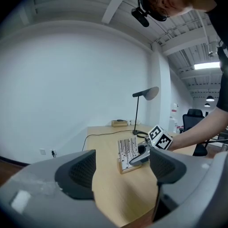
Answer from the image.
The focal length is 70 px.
Question: quick q: the plain white wall at (x=66, y=88) under 140 cm from the cam?
a) No
b) Yes
Answer: b

Question: Please give distance of the plain white wall at (x=66, y=88) from the black lamp at (x=147, y=93).
a) 48 cm
b) 98 cm
c) 140 cm
d) 68 cm
Answer: b

Question: Tell me how far into the scene the black lamp at (x=147, y=93) sits, measured from the camera.
a) 23 cm
b) 36 cm
c) 55 cm
d) 15 cm
Answer: c

Question: Which is at a greater distance from the camera, the surface at (x=163, y=99) or the surface at (x=79, y=139)?
a) the surface at (x=79, y=139)
b) the surface at (x=163, y=99)
Answer: b

Question: In terms of distance from the camera, by what margin does the surface at (x=82, y=148) exceed the surface at (x=140, y=92)?
a) 45 cm
b) 29 cm
c) 18 cm
Answer: b

Question: How far away does the surface at (x=120, y=122) sit from the point where this was shot?
a) 475 cm
b) 46 cm
c) 100 cm
d) 217 cm
Answer: c

